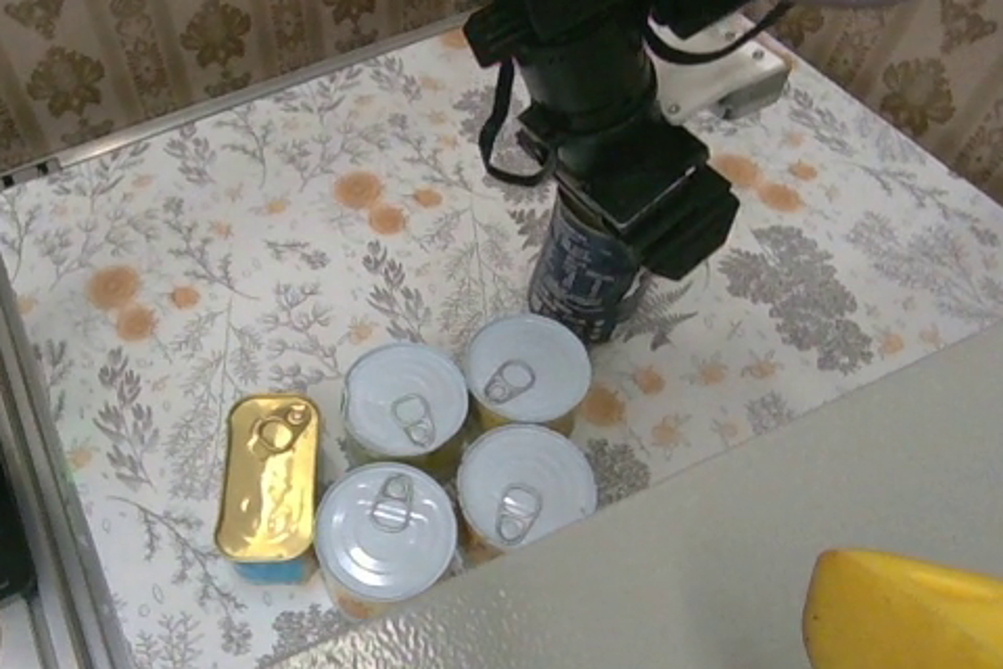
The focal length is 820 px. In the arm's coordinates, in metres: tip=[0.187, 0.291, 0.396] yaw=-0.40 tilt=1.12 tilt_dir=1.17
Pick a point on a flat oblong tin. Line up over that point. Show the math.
Flat oblong tin: pixel (270, 479)
Where the gripper would land: (402, 667)
Gap right in the picture ≈ -0.072 m
Gap up in the picture ≈ 0.172 m
Picture right, in the arm's axes = (cos(yaw), sin(yaw)) = (cos(-0.40), sin(-0.40)) = (0.921, -0.389)
Picture up, in the arm's axes = (-sin(yaw), cos(yaw)) = (0.389, 0.921)
Move = gap right × picture right + gap up × picture up = -0.072 × (0.921, -0.389) + 0.172 × (0.389, 0.921) = (0.001, 0.186) m
New position = tip + move = (0.187, 0.291) + (0.001, 0.186) = (0.188, 0.477) m
Distance to move = √(0.001² + 0.186²) = 0.186 m
Lined up before moving (within 0.02 m)? 0.186 ≥ 0.02, so no
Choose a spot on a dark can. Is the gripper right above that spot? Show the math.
Dark can: pixel (581, 285)
Where the gripper would land: (402, 667)
Gap right in the picture ≈ 0.113 m
Gap up in the picture ≈ 0.278 m
Picture right, in the arm's axes = (cos(yaw), sin(yaw)) = (cos(-0.40), sin(-0.40)) = (0.921, -0.389)
Picture up, in the arm's axes = (-sin(yaw), cos(yaw)) = (0.389, 0.921)
Move = gap right × picture right + gap up × picture up = 0.113 × (0.921, -0.389) + 0.278 × (0.389, 0.921) = (0.212, 0.212) m
New position = tip + move = (0.187, 0.291) + (0.212, 0.212) = (0.399, 0.503) m
Distance to move = √(0.212² + 0.212²) = 0.300 m
Lined up (within 0.02 m)? 0.300 ≥ 0.02, so no
